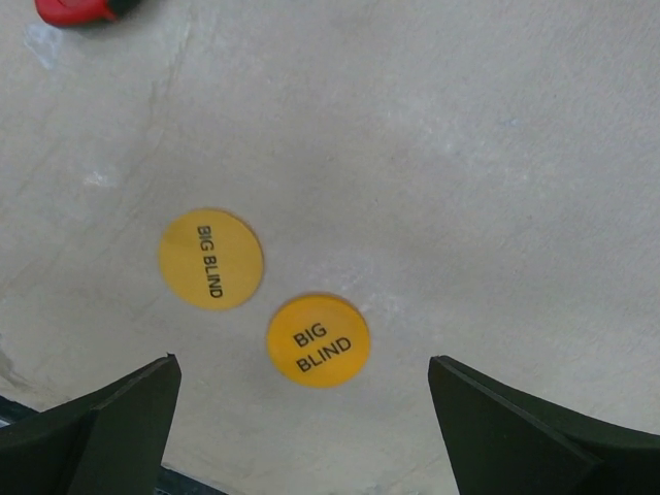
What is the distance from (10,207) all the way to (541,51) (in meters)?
0.235

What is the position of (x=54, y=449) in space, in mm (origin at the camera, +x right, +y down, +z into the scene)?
(-45, 33, 70)

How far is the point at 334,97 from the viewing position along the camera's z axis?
0.593 ft

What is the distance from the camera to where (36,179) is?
0.193 m

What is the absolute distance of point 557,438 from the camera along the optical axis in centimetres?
7.4

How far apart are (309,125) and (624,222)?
140 mm

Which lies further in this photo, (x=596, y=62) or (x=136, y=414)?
(x=596, y=62)

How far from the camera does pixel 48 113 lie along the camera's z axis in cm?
18.4

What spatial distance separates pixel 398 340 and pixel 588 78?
0.135 m

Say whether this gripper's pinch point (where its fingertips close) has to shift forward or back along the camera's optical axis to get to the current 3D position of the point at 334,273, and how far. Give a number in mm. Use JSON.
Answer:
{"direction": "forward", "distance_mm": 59}

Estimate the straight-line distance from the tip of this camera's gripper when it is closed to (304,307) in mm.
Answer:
64

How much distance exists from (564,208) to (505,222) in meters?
0.025

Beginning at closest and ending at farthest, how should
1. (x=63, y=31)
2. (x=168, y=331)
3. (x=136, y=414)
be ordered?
(x=136, y=414) → (x=63, y=31) → (x=168, y=331)

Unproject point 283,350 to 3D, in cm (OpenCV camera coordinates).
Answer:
(-2.3, 5.0, 21.6)

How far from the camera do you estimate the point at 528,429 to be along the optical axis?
83 millimetres

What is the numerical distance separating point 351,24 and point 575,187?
11.4cm

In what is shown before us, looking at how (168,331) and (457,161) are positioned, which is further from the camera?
(168,331)

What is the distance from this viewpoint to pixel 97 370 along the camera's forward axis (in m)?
0.224

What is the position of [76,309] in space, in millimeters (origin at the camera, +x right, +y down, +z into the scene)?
(-124, 31, 213)

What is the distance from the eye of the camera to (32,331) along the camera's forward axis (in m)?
0.217

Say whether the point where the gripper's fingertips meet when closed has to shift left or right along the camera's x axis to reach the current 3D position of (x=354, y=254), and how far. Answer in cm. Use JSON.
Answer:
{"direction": "right", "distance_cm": 1.9}

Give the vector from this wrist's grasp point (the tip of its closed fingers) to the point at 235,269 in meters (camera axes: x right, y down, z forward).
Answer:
(-0.034, -0.028, 0.056)

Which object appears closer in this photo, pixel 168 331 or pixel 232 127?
pixel 232 127

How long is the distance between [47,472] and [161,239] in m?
0.139

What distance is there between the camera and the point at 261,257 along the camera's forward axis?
0.656 ft

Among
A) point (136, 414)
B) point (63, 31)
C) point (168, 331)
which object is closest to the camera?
point (136, 414)

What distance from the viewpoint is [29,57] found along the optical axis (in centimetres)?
17.7
